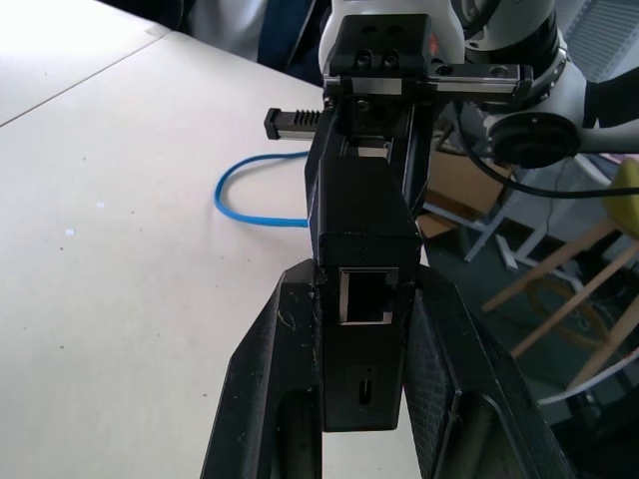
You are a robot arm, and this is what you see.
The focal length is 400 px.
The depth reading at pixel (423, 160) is fourteen centimetres.
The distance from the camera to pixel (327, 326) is eight centimetres.
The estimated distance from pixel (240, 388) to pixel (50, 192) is thirty centimetres.
